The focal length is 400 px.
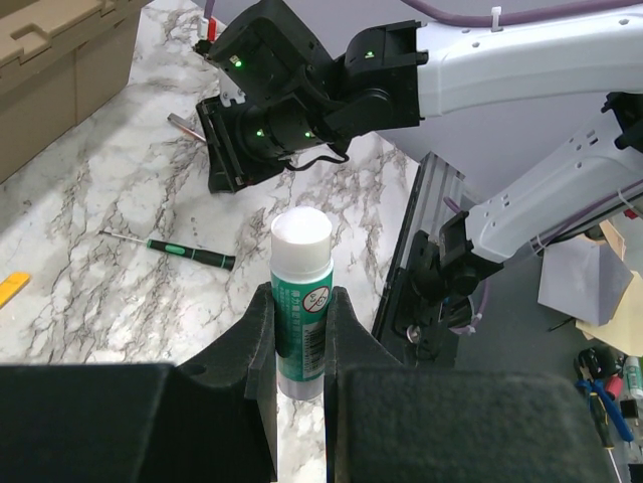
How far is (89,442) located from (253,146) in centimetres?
39.1

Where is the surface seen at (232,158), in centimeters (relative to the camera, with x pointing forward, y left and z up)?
(41.1, 9.7, 9.2)

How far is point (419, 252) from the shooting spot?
0.641 metres

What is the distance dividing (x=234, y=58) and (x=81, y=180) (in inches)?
10.03

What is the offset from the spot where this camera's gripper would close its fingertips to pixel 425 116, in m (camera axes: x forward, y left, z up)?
(0.173, -0.089, 0.126)

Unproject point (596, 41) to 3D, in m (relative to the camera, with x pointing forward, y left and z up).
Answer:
(0.271, -0.189, 0.142)

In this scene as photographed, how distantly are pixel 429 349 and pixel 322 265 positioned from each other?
485 mm

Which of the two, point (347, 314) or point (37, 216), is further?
point (37, 216)

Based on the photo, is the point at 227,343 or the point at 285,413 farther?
the point at 285,413

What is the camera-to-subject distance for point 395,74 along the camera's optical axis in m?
0.298

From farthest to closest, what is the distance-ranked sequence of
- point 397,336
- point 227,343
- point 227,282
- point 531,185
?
point 397,336 → point 227,282 → point 531,185 → point 227,343

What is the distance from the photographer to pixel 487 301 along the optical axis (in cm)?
67.2

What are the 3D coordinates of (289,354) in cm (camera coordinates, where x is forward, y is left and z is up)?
(13.4, 1.2, -3.7)

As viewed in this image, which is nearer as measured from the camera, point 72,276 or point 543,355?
point 72,276

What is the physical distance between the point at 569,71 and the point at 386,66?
0.135m

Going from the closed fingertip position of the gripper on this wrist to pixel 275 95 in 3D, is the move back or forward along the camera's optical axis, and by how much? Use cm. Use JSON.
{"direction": "forward", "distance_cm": 17.8}

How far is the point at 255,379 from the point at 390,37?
318mm

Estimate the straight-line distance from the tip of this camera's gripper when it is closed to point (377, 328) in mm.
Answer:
412

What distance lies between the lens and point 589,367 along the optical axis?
0.697m

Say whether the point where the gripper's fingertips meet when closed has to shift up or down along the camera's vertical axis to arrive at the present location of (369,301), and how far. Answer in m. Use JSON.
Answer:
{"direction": "down", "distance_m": 0.058}

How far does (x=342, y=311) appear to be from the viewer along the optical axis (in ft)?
0.376

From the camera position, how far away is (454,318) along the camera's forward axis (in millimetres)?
612

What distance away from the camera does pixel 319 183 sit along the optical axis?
2.016ft

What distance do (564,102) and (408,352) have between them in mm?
481

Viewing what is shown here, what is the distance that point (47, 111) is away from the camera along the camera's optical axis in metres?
0.388

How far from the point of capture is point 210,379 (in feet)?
0.215

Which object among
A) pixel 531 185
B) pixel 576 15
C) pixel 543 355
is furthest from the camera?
pixel 543 355
